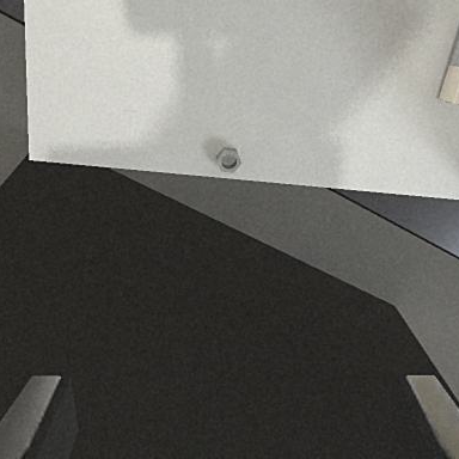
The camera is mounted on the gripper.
how far ahead along the gripper direction is the nut
In cm, please. Round it.

21

how much to move the arm left or right and up or down so it lines up with the surface at column 179, row 40
In cm, please. Round it. Positive means right and up.

-3, 6

Looking at the image, is the surface at column 447, row 115 situated on the gripper's left or right?

right

Where's the surface at column 283, row 90 relative to the claw, left or right?

right

How much approach distance remains between the fingertips and the surface at column 447, row 115 in cm? Round it.

22

